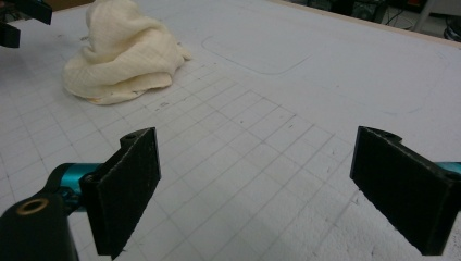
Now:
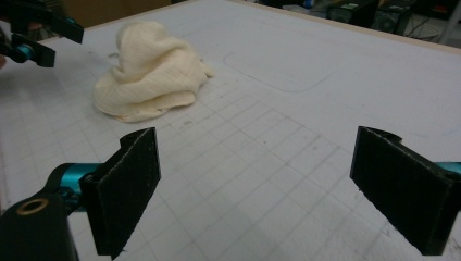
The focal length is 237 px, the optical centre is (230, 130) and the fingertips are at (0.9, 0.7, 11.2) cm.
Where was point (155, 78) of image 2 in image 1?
[129, 58]
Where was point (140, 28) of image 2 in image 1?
[111, 5]
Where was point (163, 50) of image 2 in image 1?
[137, 29]
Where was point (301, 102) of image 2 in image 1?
[278, 84]
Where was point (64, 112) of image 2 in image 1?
[32, 96]
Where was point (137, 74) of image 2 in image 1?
[109, 54]
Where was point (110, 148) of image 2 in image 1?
[82, 131]
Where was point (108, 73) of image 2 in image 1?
[78, 54]
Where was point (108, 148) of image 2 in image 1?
[80, 131]
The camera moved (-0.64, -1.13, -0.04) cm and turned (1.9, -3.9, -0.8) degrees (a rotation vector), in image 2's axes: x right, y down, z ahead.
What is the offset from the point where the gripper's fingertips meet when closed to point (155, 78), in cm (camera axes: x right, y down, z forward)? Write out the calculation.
Same point in image 1: (129, 58)
Lens distortion: small
Corrected for the turn = (129, 58) rotated by (-1.9, 3.9, 0.8) degrees = (149, 67)
Shift in y = 67 − 78 = -11 px
Pixels from centre = 67 − 130 = -63 px
Depth = (focal length × move down − pixels from centre × move ahead) ÷ shift = (237 × (-1.13) − (-63) × (-0.04)) ÷ (-11) = (-267.81 − 2.52) ÷ (-11) = -270.33 ÷ (-11) = 24.6 cm
Right of the camera = (x − centre x) × depth ÷ focal length = (155 − 230) × 24.6 ÷ 237 = -7.8 cm
Down from the camera = (y − centre y) × depth ÷ focal length = (78 − 130) × 24.6 ÷ 237 = -5.4 cm
Offset = (right, down, depth) − fingertips = (-7.8, -5.4, 24.6) − (0.9, 0.7, 11.2) = (-8.7, -6.1, 13.4) cm
Would closing now pinch that exact spot? no
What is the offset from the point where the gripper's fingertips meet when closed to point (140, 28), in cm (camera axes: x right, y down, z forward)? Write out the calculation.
Same point in image 1: (111, 5)
Lens distortion: small, but the point shifts too little to triangulate reliably
Depth by eye ≈ 24.0 cm
Right of the camera = (x − centre x) × depth ÷ focal length = (140 − 230) × 24.0 ÷ 237 = -9.1 cm
Down from the camera = (y − centre y) × depth ÷ focal length = (28 − 130) × 24.0 ÷ 237 = -10.3 cm
Offset = (right, down, depth) − fingertips = (-9.1, -10.3, 24.0) − (0.9, 0.7, 11.2) = (-10.0, -11.0, 12.8) cm
Would closing now pinch that exact spot? no
